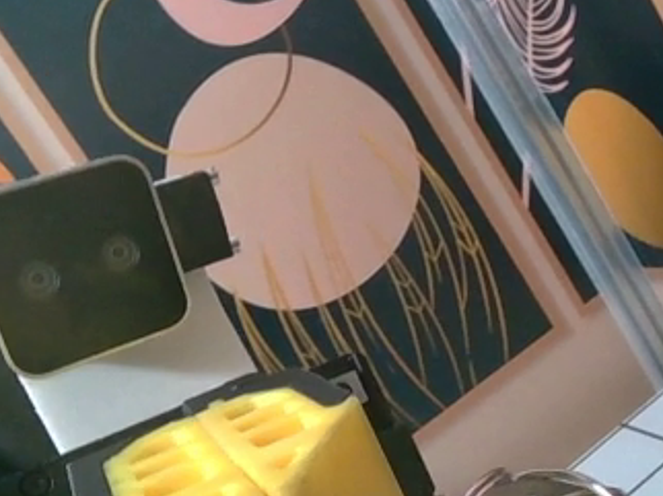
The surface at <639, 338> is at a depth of 0.887 m.
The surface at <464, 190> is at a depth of 0.856 m.
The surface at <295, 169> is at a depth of 0.818 m.
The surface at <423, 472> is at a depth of 0.199 m.
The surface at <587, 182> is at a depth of 0.852 m.
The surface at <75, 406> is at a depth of 0.190 m.
